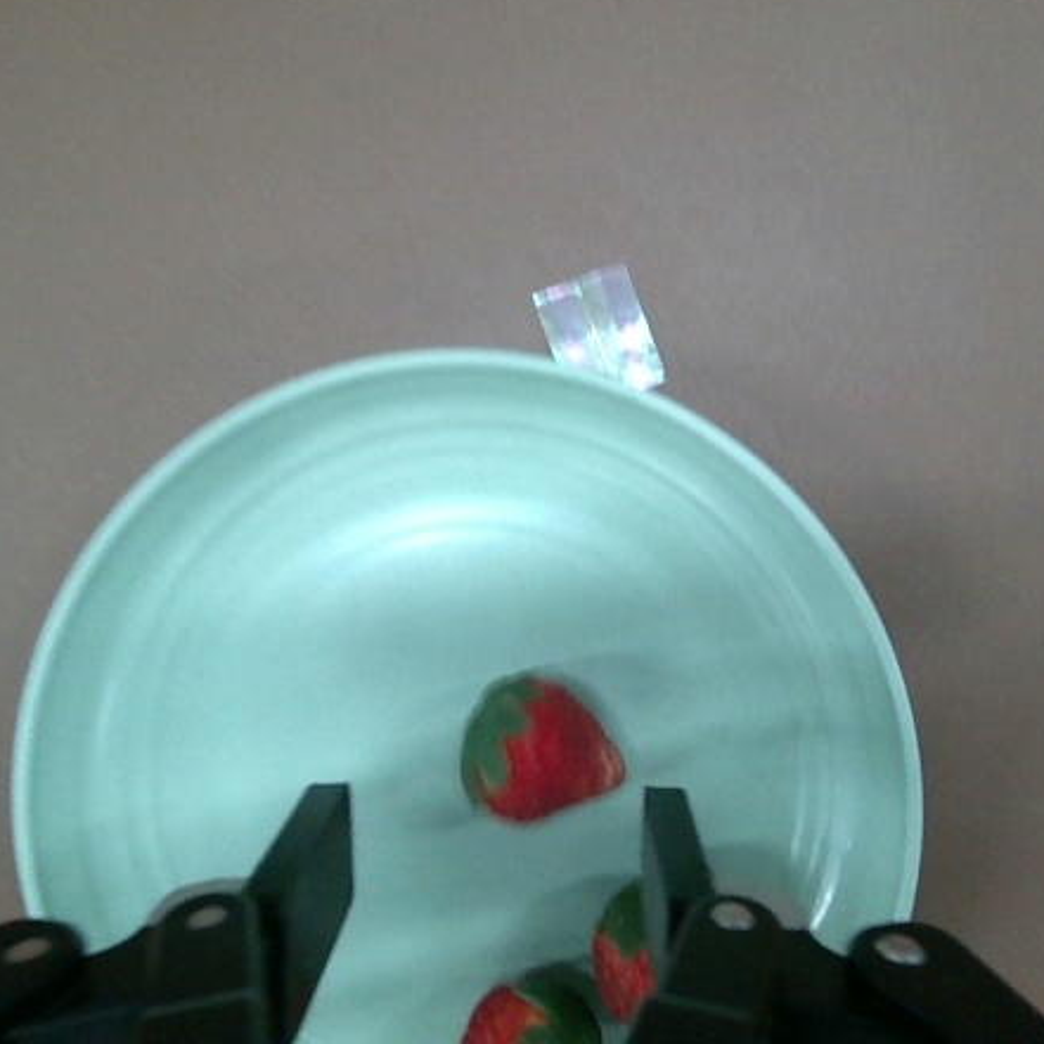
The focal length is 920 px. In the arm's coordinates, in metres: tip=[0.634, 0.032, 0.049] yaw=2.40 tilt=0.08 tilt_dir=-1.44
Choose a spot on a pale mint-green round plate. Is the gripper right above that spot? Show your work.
Pale mint-green round plate: at (216, 595)
Spot straight below the gripper: (515, 765)
Error right in the picture ≈ -0.073 m
Error up in the picture ≈ 0.035 m
Picture right, in the arm's axes = (cos(yaw), sin(yaw)) = (cos(2.40), sin(2.40)) = (-0.737, 0.675)
Picture up, in the arm's axes = (-sin(yaw), cos(yaw)) = (-0.675, -0.737)
Move = error right * picture right + error up * picture up = -0.073 * (-0.737, 0.675) + 0.035 * (-0.675, -0.737) = (0.030, -0.075) m
Target = tip + move = (0.634, 0.032) + (0.030, -0.075) = (0.664, -0.043) m
Length of the move = sqrt(0.030^2 + (-0.075)^2) = 0.081 m
Lined up (within 0.02 m)? 0.081 >= 0.02, so no
